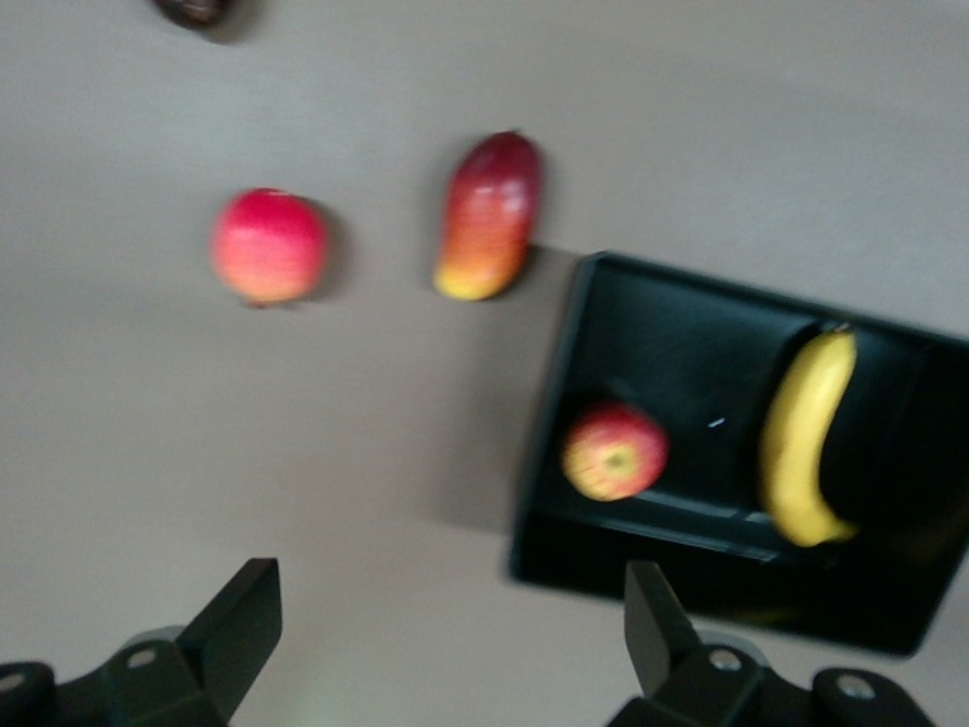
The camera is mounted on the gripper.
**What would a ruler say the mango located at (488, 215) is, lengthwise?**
Maybe 0.12 metres.

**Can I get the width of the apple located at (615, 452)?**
My estimate is 0.08 metres.

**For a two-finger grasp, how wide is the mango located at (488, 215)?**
Approximately 0.06 metres.

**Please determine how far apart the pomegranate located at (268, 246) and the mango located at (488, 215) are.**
Looks like 0.15 metres.

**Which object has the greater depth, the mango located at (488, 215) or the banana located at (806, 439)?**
Looks like the banana.

